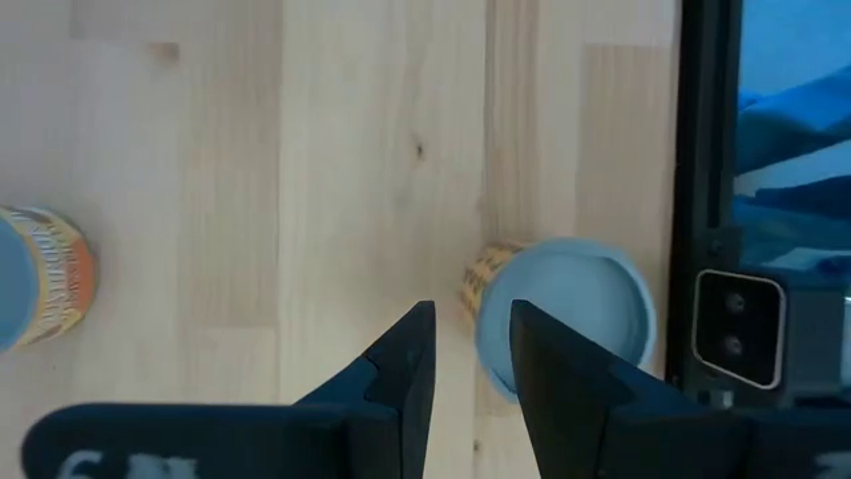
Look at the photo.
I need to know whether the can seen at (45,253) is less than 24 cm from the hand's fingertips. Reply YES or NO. YES.
